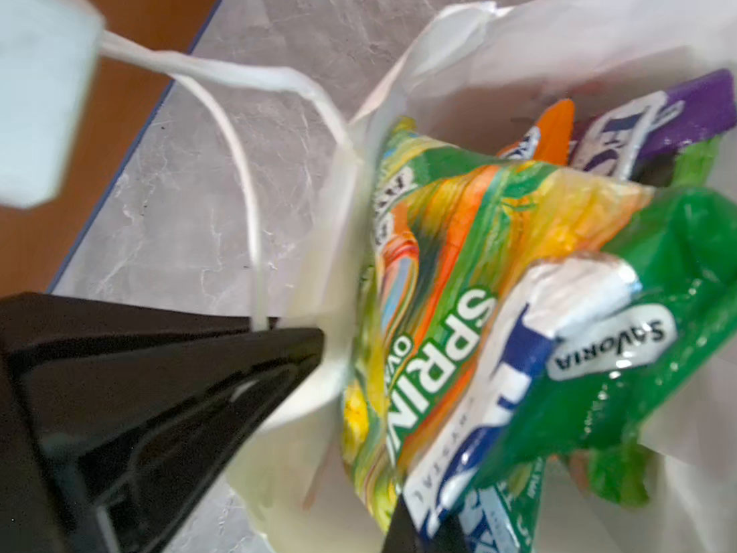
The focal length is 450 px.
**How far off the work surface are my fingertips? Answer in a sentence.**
The tool tip's height over the work surface is 303 millimetres.

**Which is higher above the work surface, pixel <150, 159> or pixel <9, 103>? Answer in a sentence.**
The one that's higher is pixel <9, 103>.

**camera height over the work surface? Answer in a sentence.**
The camera is 406 millimetres above the work surface.

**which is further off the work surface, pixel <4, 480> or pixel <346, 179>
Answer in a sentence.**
Of pixel <4, 480> and pixel <346, 179>, pixel <4, 480> is higher.

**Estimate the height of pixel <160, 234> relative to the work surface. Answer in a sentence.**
Measured up from the work surface, pixel <160, 234> is at 0 millimetres.

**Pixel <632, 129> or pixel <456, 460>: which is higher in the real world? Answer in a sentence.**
Of pixel <632, 129> and pixel <456, 460>, pixel <456, 460> is higher.

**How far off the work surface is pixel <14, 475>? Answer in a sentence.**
Relative to the work surface, the height of pixel <14, 475> is 337 millimetres.

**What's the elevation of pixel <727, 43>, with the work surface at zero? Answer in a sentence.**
Measured up from the work surface, pixel <727, 43> is at 249 millimetres.

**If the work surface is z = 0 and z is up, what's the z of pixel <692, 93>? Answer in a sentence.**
Relative to the work surface, the height of pixel <692, 93> is 243 millimetres.

